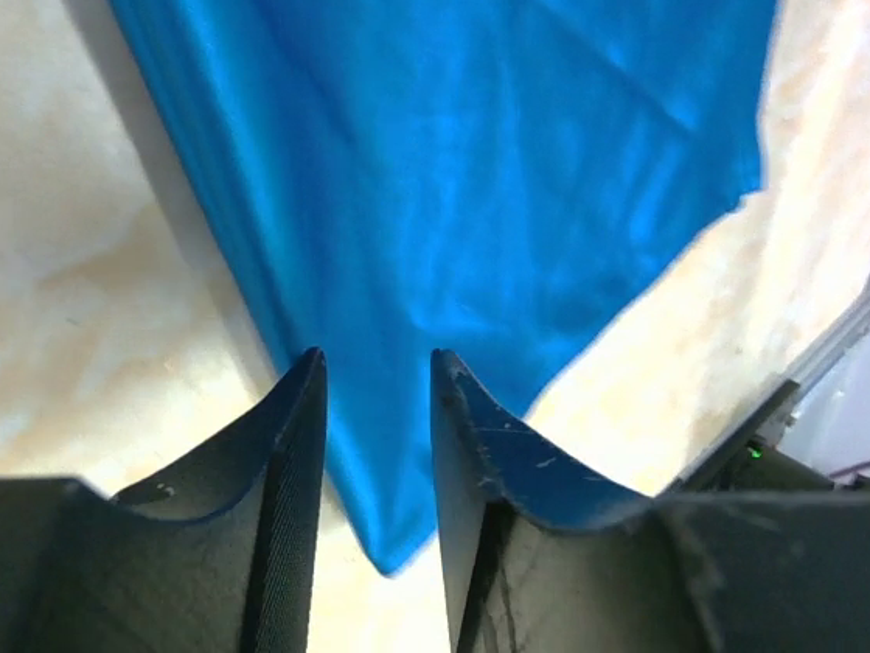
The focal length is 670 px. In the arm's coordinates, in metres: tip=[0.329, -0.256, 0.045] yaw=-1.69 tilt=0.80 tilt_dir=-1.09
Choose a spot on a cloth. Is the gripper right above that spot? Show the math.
Cloth: at (452, 78)
Where the gripper would land: (305, 319)
Offset right in the image ≈ 0.049 m
Offset up in the image ≈ 0.053 m
Image right, in the arm's axes = (cos(yaw), sin(yaw)) = (cos(-1.69), sin(-1.69)) = (-0.119, -0.993)
Image up, in the arm's axes = (-sin(yaw), cos(yaw)) = (0.993, -0.119)
Move = offset right × image right + offset up × image up = 0.049 × (-0.119, -0.993) + 0.053 × (0.993, -0.119) = (0.047, -0.055) m
Target = tip + move = (0.329, -0.256) + (0.047, -0.055) = (0.376, -0.311) m
Distance to move = √(0.047² + (-0.055)²) = 0.072 m
Lined up (within 0.02 m)? 0.072 ≥ 0.02, so no
